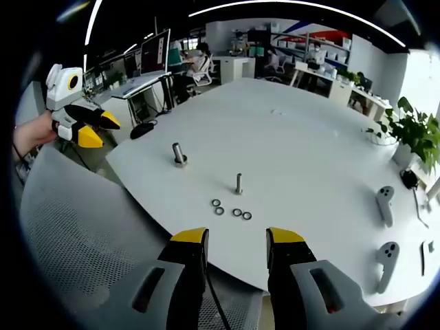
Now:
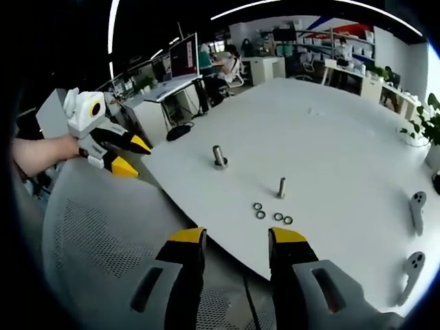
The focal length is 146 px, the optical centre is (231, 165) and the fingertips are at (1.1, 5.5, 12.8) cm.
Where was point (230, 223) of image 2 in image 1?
[190, 220]
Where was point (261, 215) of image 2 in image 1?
[220, 212]
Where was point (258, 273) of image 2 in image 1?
[226, 271]
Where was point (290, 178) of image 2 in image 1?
[248, 175]
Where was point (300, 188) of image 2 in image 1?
[258, 184]
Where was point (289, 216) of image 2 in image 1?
[248, 212]
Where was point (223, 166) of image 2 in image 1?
[183, 164]
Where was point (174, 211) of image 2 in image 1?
[136, 209]
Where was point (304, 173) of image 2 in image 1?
[263, 170]
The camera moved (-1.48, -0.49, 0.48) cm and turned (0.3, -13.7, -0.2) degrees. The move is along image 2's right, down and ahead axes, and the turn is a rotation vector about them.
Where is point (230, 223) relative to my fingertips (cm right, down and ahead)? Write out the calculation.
In image 1: (190, 220)
Lens distortion: small
Without the rotation = (190, 220) rotated by (-0.3, 13.7, 0.2) degrees = (226, 219)
Parallax in x = 226 - 230 = -4 px, too small to triangulate
Depth ≈ 26.8 cm
Right of the camera ≈ -0.2 cm
Down from the camera ≈ 11.4 cm
From the fingertips = (right, down, depth) - fingertips = (-0.2, 11.4, 26.8) - (1.1, 5.5, 12.8) = (-1.3, 5.9, 14.0) cm
Between the fingers? no
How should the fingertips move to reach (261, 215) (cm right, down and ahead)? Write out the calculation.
In image 1: (220, 212)
Lens distortion: small
Without the rotation = (220, 212) rotated by (-0.3, 13.7, 0.2) degrees = (255, 213)
Parallax in x = 255 - 261 = -6 px, too small to triangulate
Depth ≈ 26.8 cm
Right of the camera ≈ 5.9 cm
Down from the camera ≈ 9.9 cm
From the fingertips = (right, down, depth) - fingertips = (5.9, 9.9, 26.8) - (1.1, 5.5, 12.8) = (4.8, 4.4, 14.0) cm
Between the fingers? no
